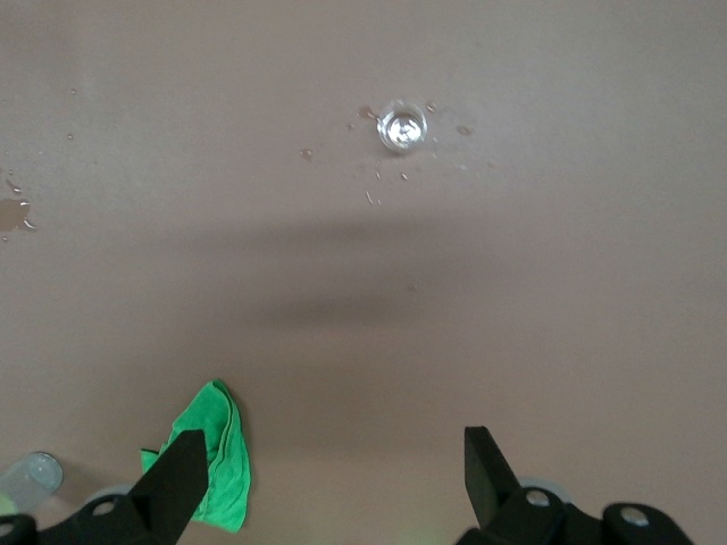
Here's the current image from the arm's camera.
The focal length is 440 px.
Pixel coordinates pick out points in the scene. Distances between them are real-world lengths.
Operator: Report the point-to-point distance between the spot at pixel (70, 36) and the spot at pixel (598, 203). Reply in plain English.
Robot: The estimated distance from the spot at pixel (598, 203) to the spot at pixel (70, 36) is 676 mm.
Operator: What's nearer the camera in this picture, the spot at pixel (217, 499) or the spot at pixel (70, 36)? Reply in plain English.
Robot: Looking at the spot at pixel (217, 499) and the spot at pixel (70, 36), the camera sits closer to the spot at pixel (70, 36).
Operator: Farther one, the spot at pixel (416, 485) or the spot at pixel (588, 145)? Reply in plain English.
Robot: Of the spot at pixel (416, 485) and the spot at pixel (588, 145), the more distant from the viewpoint is the spot at pixel (416, 485).
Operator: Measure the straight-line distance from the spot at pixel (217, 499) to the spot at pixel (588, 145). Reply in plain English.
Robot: The spot at pixel (217, 499) and the spot at pixel (588, 145) sit about 692 mm from each other.
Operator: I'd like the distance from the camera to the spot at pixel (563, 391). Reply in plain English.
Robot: In camera coordinates, the spot at pixel (563, 391) has a depth of 572 mm.
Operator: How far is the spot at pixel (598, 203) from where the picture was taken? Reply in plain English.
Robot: The spot at pixel (598, 203) has a depth from the camera of 513 mm.
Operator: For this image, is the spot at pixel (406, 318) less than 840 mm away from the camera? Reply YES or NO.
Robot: YES
